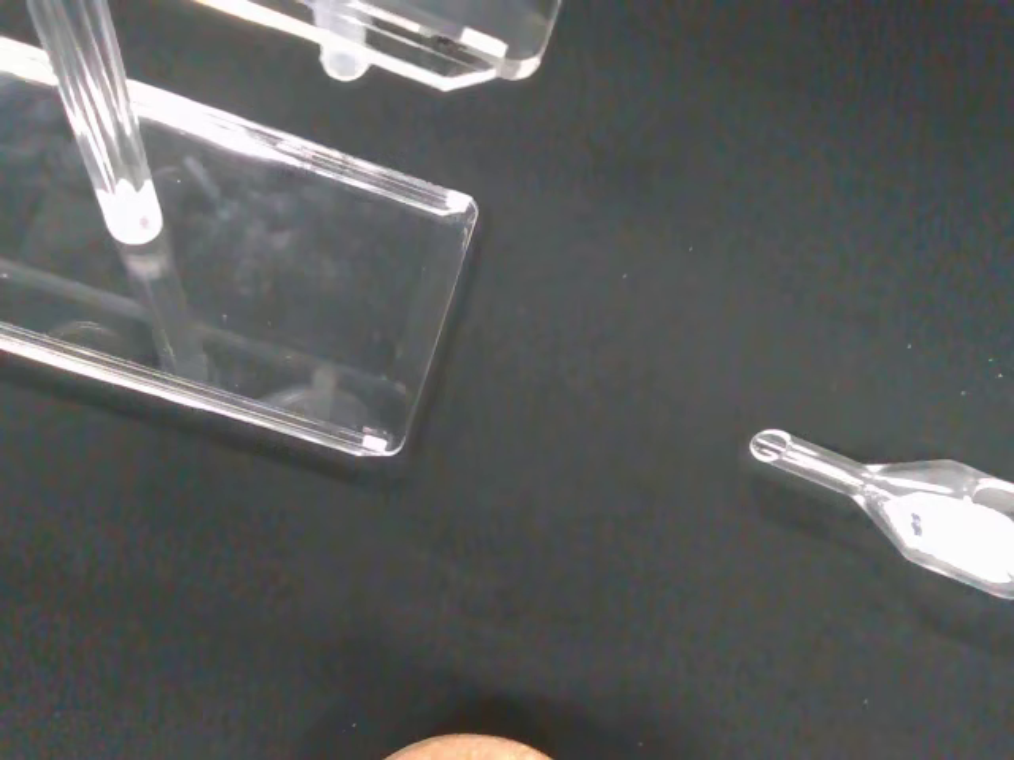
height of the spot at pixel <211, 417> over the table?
0.0 inches
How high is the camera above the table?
11.4 inches
